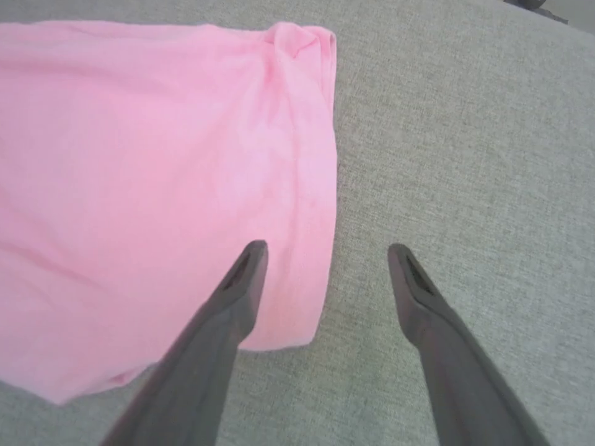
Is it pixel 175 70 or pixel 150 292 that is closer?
pixel 150 292

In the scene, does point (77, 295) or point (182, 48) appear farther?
point (182, 48)

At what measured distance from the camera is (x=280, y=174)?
0.500 ft

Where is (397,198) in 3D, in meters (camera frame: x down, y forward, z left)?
(-0.013, 0.160, -0.053)

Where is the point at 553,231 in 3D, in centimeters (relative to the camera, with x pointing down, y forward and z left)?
(0.5, 15.4, -13.6)

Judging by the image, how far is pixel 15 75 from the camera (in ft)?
0.56

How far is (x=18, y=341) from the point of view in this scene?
140 mm

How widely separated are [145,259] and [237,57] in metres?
0.12

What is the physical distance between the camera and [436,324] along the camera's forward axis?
7.7cm

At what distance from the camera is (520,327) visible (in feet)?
0.47

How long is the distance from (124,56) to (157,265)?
116 millimetres

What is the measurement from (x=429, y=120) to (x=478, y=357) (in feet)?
0.47

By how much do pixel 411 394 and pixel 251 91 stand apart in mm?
169

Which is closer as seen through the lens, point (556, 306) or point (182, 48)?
point (556, 306)

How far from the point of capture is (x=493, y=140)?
0.551 ft

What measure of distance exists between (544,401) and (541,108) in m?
0.16

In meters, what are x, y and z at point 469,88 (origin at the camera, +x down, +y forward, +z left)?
(-0.081, 0.178, -0.104)

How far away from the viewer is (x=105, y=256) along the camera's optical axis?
0.490 ft

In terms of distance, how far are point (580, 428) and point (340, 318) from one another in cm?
12.6

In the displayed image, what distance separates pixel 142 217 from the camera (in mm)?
153

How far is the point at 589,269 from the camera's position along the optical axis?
149 millimetres
